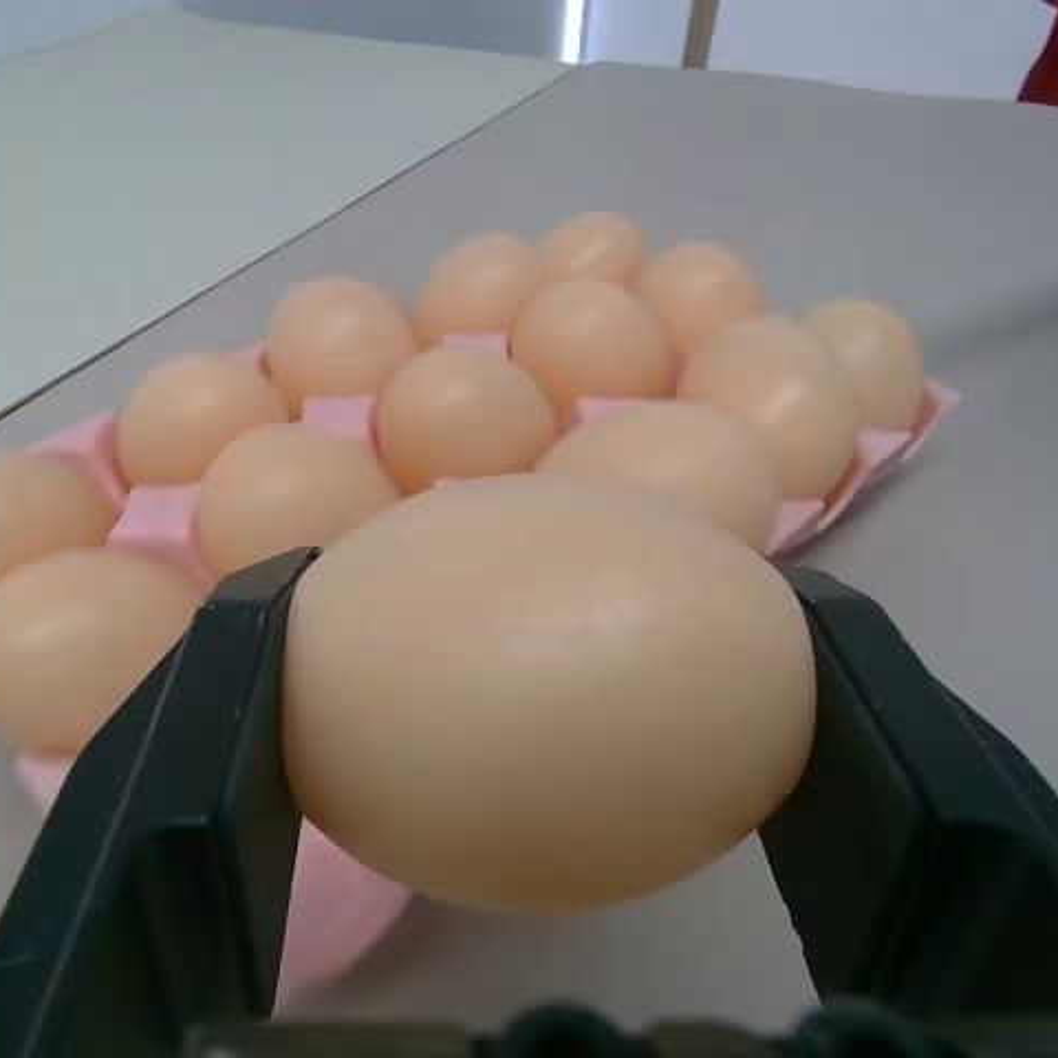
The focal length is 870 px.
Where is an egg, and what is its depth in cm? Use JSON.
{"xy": [549, 684], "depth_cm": 7.0}
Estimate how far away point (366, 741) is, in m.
0.073
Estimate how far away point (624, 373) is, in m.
0.206
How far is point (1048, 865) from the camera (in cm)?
6.1
